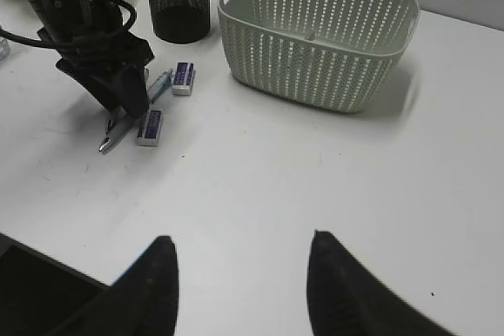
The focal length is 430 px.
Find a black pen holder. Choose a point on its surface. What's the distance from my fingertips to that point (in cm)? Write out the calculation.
Where the fingertips would meet: at (245, 269), depth ≈ 12.1 cm
Black pen holder: at (179, 12), depth ≈ 53.3 cm
Ahead = object depth - fingertip depth = 53.3 - 12.1 = 41.2 cm
Right of the fingertips ≈ -8.6 cm
Down from the fingertips ≈ -23.2 cm
Distance = √(ahead² + right² + down²) = √(41.2² + (-8.6)² + (-23.2)²) = 48.1 cm
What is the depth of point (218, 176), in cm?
42.8
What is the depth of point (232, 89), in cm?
50.8
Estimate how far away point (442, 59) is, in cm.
55.3
